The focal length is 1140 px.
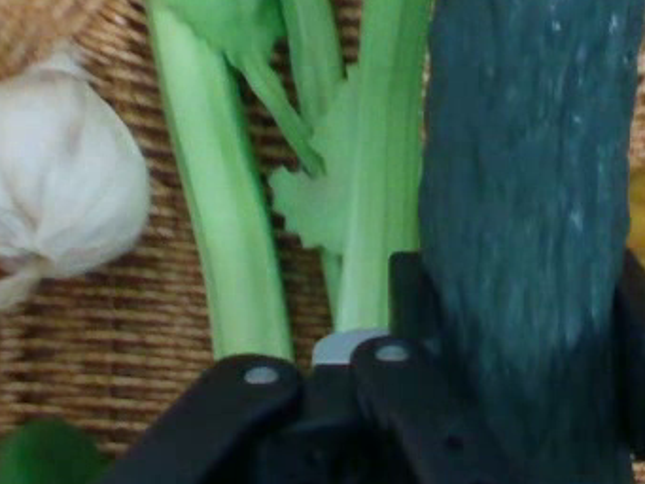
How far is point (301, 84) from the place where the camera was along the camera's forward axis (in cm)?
27.1

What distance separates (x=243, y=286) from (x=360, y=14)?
0.254 feet

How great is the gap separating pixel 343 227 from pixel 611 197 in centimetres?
9.9

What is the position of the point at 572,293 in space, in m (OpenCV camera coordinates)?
(0.036, 0.007, 0.164)

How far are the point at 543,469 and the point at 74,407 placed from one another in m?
0.14

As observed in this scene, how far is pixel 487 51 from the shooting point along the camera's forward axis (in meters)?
0.16

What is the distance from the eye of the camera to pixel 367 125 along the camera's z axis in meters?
0.26

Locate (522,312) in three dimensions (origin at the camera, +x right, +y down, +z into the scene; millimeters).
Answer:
(29, 10, 164)

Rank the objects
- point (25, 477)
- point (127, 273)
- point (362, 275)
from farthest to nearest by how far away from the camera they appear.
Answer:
point (127, 273), point (362, 275), point (25, 477)

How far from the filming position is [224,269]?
254 millimetres

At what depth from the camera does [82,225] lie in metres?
0.24

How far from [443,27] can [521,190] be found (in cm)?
2.8

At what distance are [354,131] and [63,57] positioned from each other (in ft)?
0.24

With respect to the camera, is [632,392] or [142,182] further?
[142,182]

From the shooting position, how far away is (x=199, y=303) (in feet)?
0.92

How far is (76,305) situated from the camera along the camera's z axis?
280 millimetres

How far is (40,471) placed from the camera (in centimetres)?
22.5

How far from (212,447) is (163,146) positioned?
16.1 centimetres

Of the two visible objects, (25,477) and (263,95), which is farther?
(263,95)

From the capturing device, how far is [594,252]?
164 millimetres

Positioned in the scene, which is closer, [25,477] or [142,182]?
[25,477]

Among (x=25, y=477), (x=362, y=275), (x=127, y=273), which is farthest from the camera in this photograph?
(x=127, y=273)

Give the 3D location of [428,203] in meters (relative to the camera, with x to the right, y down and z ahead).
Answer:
(0.016, -0.006, 0.175)
